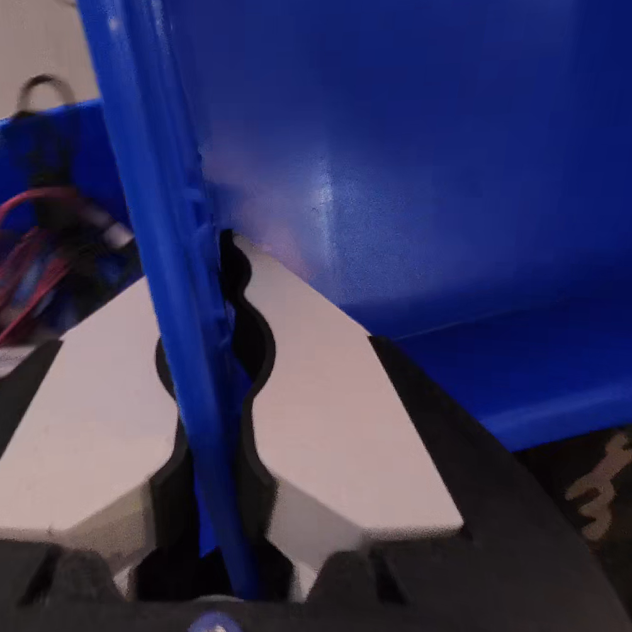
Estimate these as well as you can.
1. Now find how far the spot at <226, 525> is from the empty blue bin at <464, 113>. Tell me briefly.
The empty blue bin at <464, 113> and the spot at <226, 525> sit about 0.142m from each other.
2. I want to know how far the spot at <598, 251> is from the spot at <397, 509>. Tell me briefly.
The direct distance between the spot at <598, 251> and the spot at <397, 509> works out to 0.171m.
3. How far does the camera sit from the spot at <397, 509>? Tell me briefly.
Measured from the camera, the spot at <397, 509> is 0.070m away.
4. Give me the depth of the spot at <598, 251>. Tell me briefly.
From the lens, the spot at <598, 251> is about 0.208m away.
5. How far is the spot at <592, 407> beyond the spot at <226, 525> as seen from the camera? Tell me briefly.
Behind the spot at <226, 525>, at a greater camera distance, sits the spot at <592, 407>, by 0.077m.
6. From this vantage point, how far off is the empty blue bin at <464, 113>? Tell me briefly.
Looking through the camera, the empty blue bin at <464, 113> is about 0.170m away.
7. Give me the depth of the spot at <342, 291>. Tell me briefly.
In this image, the depth of the spot at <342, 291> is roughly 0.184m.
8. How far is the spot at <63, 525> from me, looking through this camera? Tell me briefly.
The estimated depth of the spot at <63, 525> from the camera is 0.059m.
